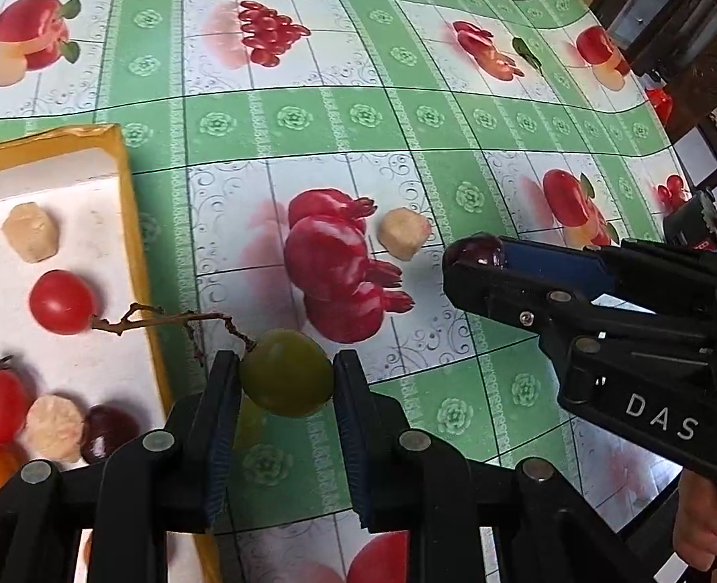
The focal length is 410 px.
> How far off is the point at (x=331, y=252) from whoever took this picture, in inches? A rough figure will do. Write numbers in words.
Nine inches.
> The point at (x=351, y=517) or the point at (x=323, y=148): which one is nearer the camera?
The point at (x=351, y=517).
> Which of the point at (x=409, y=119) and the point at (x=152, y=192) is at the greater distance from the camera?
The point at (x=409, y=119).
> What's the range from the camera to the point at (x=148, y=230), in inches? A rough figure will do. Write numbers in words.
Eight inches.
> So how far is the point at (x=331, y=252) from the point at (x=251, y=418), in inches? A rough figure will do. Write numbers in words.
Four inches.
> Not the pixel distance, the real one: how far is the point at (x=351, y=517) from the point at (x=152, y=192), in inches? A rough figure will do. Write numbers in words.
Eight inches.
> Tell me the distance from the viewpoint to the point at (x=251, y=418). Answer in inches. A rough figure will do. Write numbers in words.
Seven inches.
